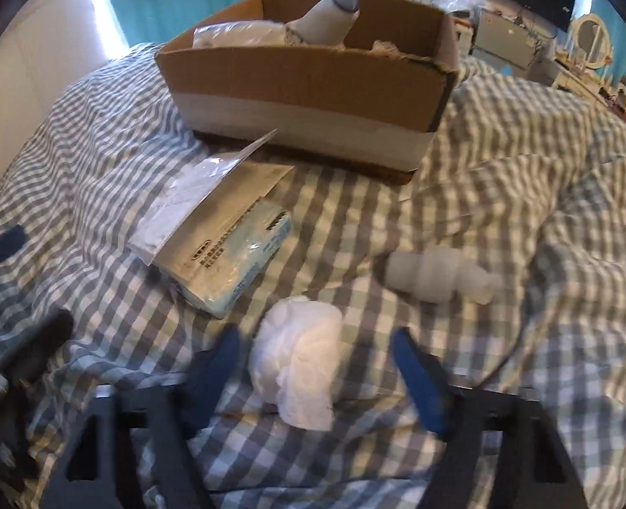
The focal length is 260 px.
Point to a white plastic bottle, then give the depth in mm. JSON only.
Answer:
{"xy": [440, 278], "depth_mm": 128}

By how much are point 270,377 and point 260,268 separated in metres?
0.065

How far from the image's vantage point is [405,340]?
0.305ft

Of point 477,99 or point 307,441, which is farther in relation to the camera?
point 477,99

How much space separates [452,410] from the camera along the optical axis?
0.060 m

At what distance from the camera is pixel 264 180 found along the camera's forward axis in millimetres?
154

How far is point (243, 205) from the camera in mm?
144

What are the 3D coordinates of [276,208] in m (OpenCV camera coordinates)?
(-0.021, -0.026, 0.147)

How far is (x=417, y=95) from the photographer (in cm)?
11.5

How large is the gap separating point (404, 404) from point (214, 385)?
97 mm

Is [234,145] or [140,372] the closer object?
[140,372]

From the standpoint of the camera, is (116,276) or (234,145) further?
(234,145)

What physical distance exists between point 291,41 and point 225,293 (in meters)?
0.165

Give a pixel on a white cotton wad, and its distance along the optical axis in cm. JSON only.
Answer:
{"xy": [299, 369], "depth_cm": 9.7}

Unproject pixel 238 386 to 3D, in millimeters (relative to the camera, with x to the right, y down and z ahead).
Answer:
(-41, 72, 125)

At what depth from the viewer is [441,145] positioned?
21.2 centimetres

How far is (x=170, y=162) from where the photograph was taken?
192 millimetres

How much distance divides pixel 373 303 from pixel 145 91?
0.419m

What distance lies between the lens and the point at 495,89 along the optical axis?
0.676ft
